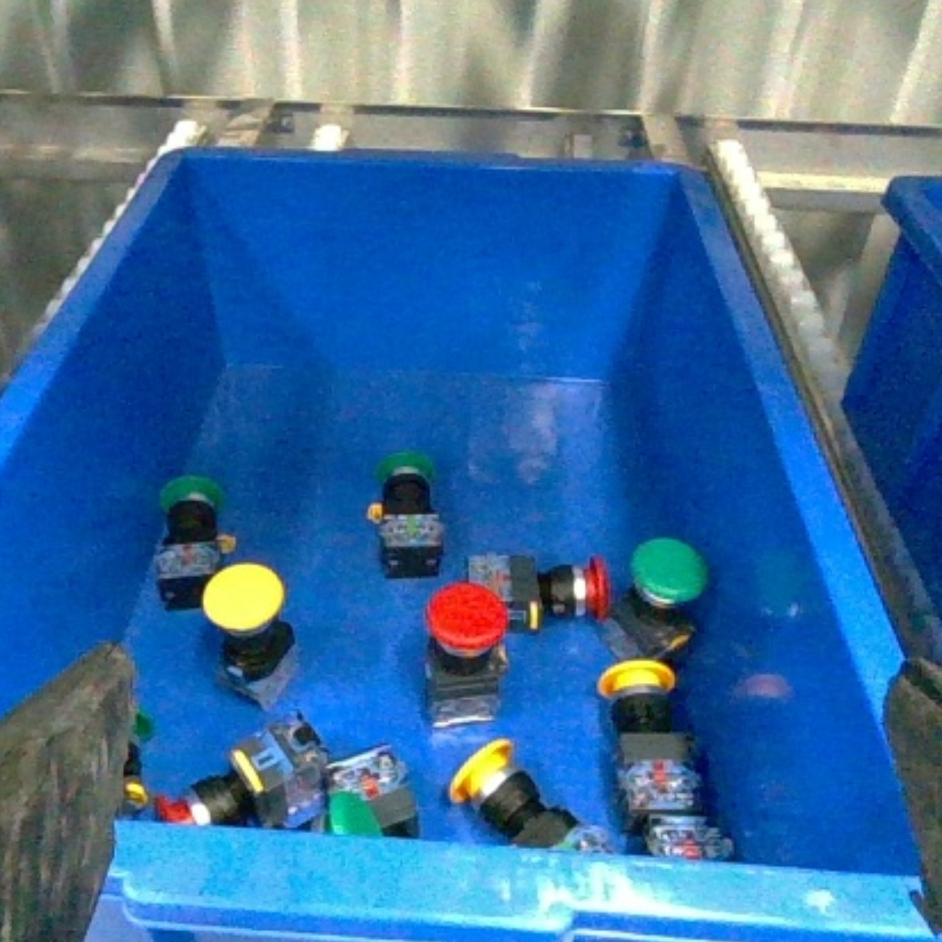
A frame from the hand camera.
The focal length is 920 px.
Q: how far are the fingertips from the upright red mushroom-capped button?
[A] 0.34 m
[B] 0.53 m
A

